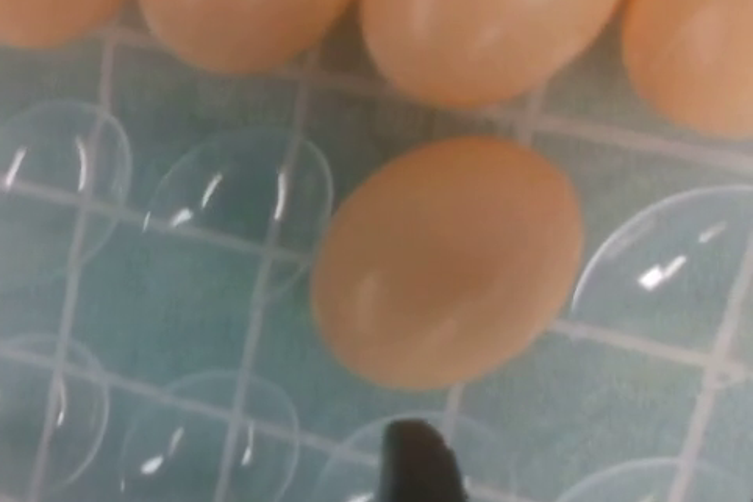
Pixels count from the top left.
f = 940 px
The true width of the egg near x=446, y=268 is 55 mm.
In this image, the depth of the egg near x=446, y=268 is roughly 177 mm.
